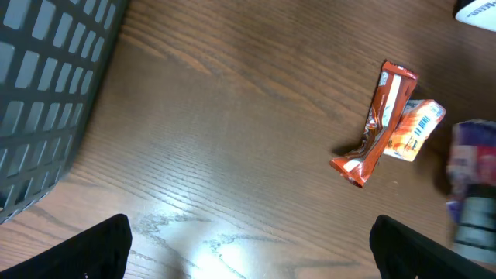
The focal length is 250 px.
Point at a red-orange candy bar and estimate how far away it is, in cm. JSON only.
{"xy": [353, 165], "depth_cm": 31.3}
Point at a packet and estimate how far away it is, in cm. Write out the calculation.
Position in the image: (422, 115)
Endpoints: (401, 158), (430, 100)
Size in the image = √((430 - 401)² + (158 - 100)²) = 65 px
Actual size ≈ 7.7 cm
Depth = focal length · actual size / size in the image = 250 · 7.7 / 65 = 29.6 cm
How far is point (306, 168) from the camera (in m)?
0.344
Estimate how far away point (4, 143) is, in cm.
17.4
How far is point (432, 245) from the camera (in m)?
0.068
